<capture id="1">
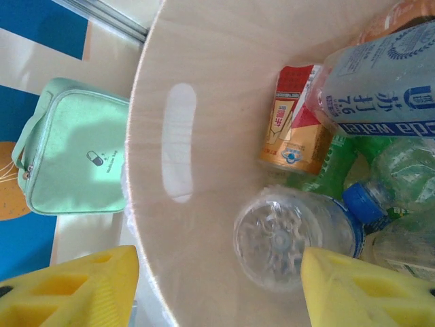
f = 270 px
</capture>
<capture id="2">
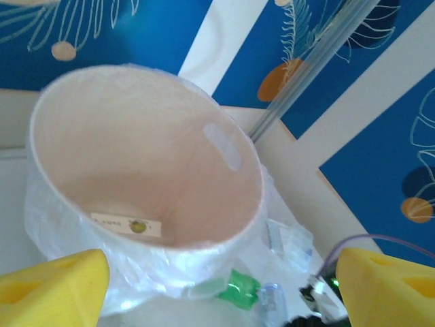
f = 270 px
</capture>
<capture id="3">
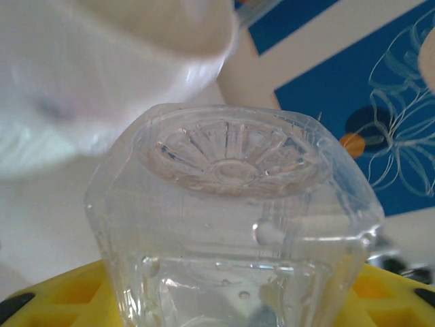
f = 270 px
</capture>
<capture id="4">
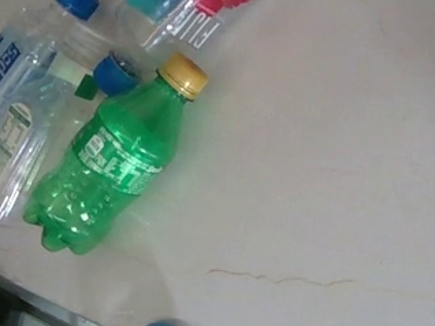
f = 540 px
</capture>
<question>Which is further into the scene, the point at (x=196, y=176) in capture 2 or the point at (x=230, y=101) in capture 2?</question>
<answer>The point at (x=230, y=101) in capture 2 is further away.</answer>
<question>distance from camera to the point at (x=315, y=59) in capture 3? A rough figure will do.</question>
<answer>Roughly 691mm.</answer>
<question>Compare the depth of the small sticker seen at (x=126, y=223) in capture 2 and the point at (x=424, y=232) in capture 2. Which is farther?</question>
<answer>The point at (x=424, y=232) in capture 2 is the more distant one.</answer>
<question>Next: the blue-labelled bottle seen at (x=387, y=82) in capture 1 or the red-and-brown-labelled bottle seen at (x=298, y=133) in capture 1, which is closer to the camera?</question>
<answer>The blue-labelled bottle.</answer>
